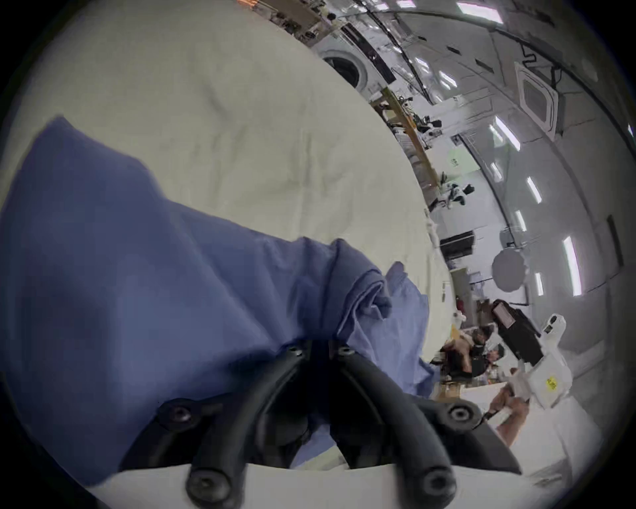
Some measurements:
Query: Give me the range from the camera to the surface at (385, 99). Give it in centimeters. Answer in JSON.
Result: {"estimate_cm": 114.1}
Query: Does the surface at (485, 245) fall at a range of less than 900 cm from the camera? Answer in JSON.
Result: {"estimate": true}
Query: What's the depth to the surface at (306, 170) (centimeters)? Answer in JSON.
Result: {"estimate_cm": 16.9}
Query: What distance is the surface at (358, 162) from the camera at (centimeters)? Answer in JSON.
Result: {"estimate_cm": 27.9}
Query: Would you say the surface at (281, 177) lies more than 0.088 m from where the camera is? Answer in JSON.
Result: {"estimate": true}
